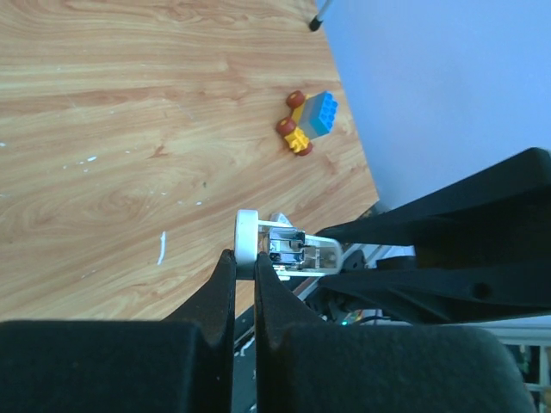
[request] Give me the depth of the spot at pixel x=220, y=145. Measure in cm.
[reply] 45.8
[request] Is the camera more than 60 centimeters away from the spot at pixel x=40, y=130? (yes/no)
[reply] no
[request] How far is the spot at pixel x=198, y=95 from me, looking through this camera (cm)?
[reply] 44.4
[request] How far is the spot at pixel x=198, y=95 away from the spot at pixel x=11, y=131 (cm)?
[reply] 21.7
